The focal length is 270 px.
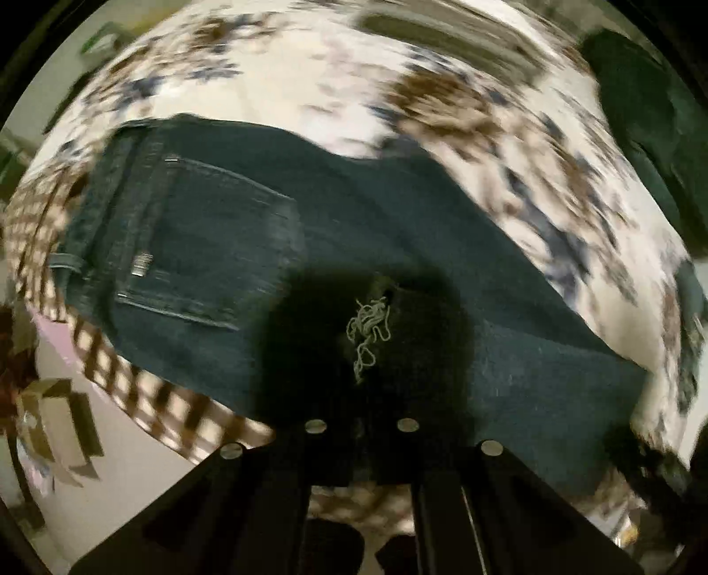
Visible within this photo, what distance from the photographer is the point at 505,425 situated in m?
0.16

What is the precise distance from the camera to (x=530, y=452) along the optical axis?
160 mm

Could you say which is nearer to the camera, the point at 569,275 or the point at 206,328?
the point at 206,328

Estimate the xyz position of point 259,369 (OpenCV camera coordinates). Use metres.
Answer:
(-0.056, 0.041, 0.151)

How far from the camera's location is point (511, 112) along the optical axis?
24.0 cm

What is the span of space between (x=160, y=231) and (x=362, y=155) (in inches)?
6.42

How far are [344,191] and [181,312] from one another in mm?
131

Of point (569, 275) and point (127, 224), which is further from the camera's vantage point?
point (569, 275)

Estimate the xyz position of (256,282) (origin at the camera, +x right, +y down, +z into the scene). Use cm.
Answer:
(-5.9, -1.1, 15.6)

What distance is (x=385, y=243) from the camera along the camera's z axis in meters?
0.17

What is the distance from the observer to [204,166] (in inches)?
6.20

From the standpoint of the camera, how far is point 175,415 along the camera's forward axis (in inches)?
6.07

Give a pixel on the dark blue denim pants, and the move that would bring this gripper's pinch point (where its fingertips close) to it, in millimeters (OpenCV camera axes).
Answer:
(212, 247), offset (-89, -68, 22)

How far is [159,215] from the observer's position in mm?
146

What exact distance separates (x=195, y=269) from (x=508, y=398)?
9.05 inches

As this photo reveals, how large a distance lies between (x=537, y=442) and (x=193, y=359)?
0.853ft

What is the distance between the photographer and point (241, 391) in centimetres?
14.8
